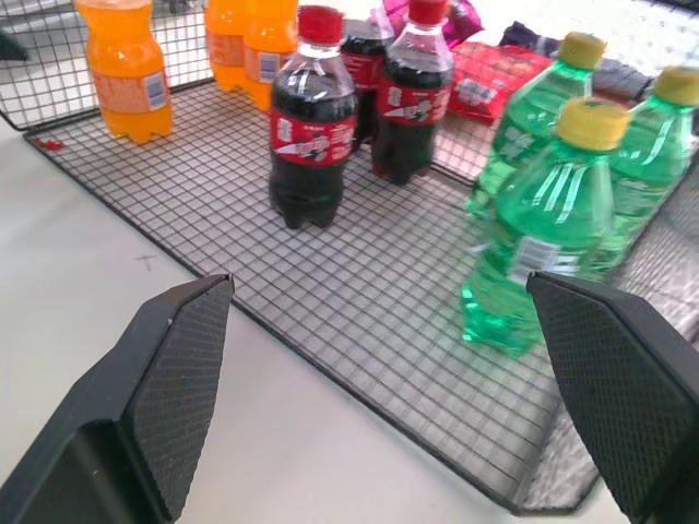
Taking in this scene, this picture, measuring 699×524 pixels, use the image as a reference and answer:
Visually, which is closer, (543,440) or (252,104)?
(543,440)

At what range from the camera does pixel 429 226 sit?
38.9 centimetres

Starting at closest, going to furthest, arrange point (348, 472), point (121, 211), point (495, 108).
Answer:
point (348, 472)
point (121, 211)
point (495, 108)

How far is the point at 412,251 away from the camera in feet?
1.19

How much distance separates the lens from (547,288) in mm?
93

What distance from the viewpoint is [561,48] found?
291 mm

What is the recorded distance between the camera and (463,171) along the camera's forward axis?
45.3 cm

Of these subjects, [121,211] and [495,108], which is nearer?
[121,211]

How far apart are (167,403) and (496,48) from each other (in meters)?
0.62

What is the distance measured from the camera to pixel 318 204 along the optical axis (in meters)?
0.34

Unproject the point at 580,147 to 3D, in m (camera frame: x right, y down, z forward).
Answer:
(0.110, -0.052, 0.200)

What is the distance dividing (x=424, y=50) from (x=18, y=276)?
0.34 metres

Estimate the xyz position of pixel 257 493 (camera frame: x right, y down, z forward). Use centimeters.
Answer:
(-4.3, 11.7, 21.2)

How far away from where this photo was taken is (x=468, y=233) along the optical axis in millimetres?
389

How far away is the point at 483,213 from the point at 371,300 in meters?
0.14

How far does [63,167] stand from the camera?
0.38 metres

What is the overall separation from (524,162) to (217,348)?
0.30m

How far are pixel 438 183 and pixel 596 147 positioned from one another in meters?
0.24

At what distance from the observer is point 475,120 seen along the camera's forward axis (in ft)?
1.64

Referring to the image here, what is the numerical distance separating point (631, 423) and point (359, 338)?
22.8cm

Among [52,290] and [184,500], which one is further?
[52,290]

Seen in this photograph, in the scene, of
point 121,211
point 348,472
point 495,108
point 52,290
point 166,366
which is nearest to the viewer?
point 166,366

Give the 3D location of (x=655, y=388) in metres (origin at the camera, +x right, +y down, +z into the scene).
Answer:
(0.045, 0.019, 0.062)
